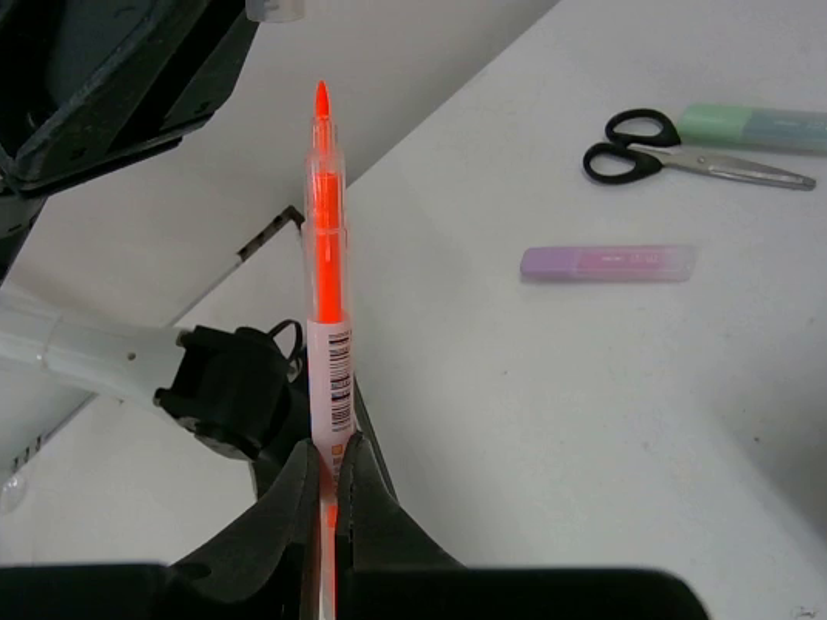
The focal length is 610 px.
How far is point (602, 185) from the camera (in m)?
0.46
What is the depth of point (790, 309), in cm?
34.1
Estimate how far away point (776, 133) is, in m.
0.38
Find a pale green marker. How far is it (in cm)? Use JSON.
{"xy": [704, 124], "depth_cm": 40.9}
